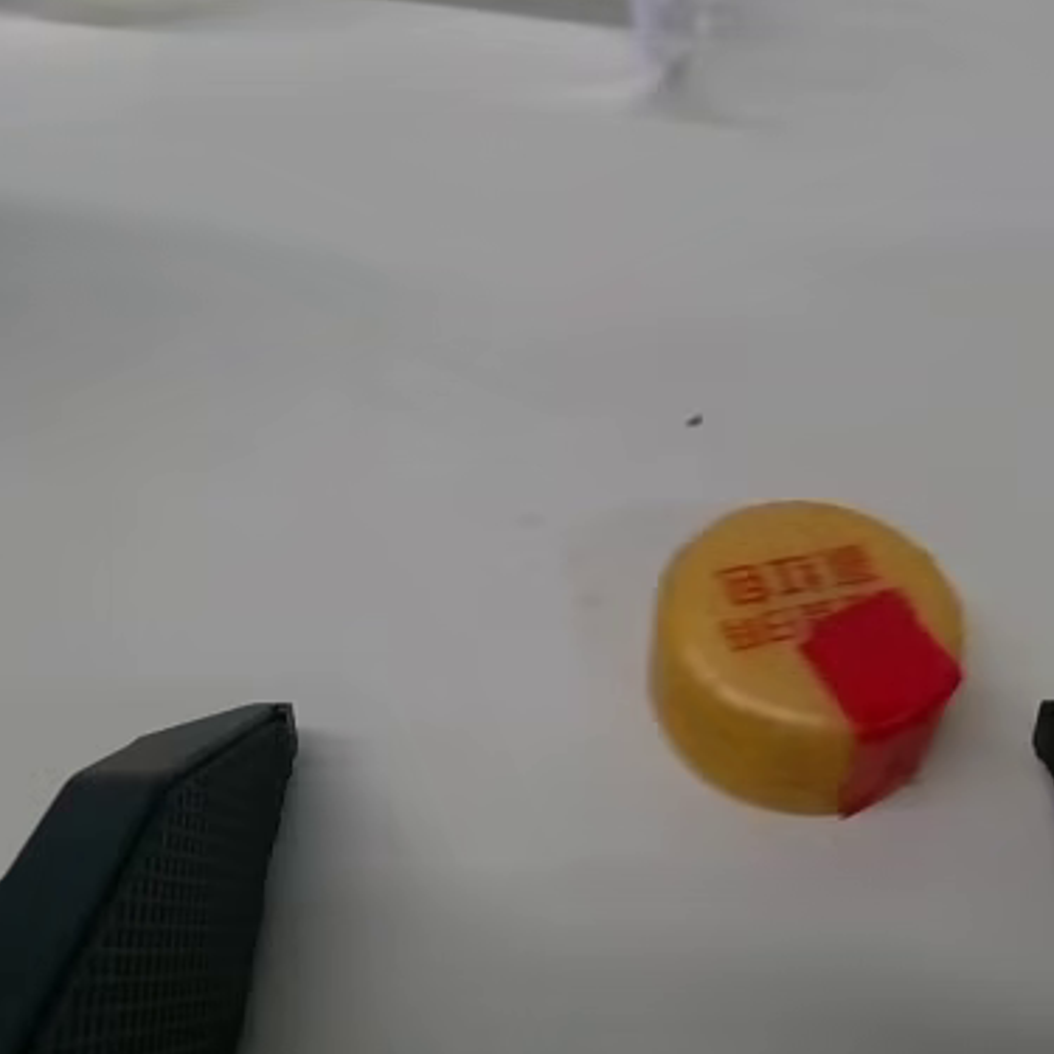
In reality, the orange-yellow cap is 26 millimetres wide.
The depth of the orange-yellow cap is 97 millimetres.
